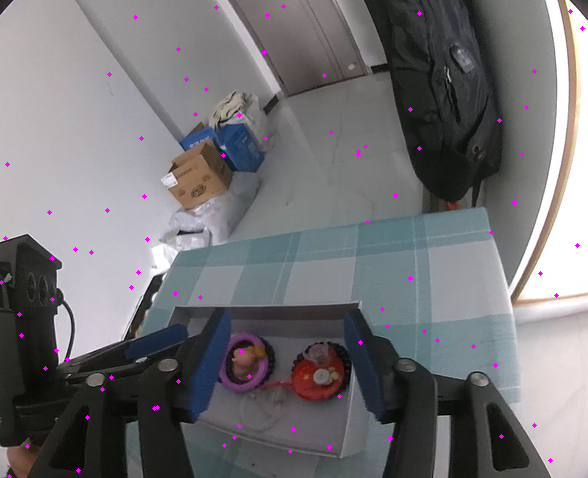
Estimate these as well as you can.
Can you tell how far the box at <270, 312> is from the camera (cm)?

19.0

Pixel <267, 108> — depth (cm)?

216.8

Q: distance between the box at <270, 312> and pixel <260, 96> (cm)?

231.7

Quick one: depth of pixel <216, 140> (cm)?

120.3

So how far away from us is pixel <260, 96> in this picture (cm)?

206.3

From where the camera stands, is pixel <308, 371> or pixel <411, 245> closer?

pixel <308, 371>

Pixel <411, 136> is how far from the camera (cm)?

38.5

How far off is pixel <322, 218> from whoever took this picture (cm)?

97.2

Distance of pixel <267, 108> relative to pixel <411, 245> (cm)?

230.7

